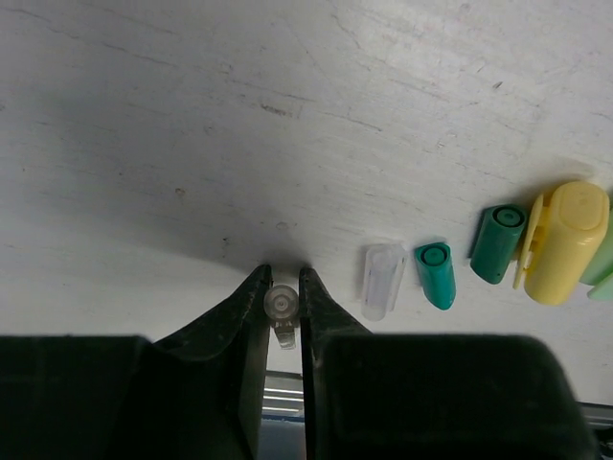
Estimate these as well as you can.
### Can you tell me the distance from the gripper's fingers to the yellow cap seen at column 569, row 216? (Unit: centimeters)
approx. 9.5cm

